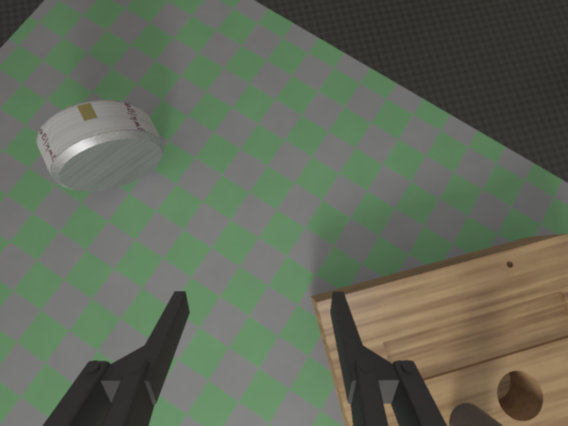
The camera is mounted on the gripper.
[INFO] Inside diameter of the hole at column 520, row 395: 0.036 meters
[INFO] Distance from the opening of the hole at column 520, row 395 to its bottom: 0.032 meters
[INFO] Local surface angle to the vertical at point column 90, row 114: 70 deg
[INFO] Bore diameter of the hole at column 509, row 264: 0.006 meters
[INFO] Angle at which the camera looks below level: 81 deg
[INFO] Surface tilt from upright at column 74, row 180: 0 deg
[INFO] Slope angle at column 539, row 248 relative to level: 0 deg
